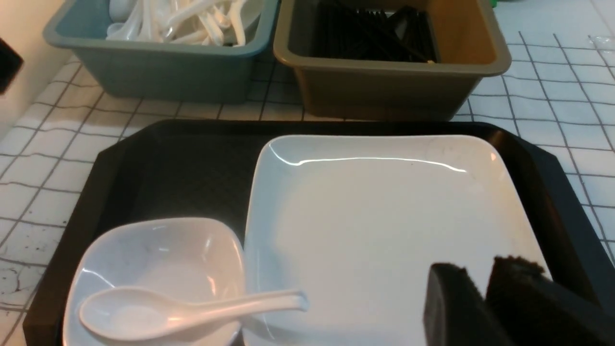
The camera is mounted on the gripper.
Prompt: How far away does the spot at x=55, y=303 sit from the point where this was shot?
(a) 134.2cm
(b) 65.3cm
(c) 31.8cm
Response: c

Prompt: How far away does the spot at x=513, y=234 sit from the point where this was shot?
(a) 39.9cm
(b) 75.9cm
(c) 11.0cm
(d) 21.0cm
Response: a

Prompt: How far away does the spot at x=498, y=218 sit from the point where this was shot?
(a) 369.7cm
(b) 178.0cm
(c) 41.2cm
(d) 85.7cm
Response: c

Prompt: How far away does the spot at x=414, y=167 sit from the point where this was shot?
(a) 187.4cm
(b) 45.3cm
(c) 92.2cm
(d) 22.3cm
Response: b

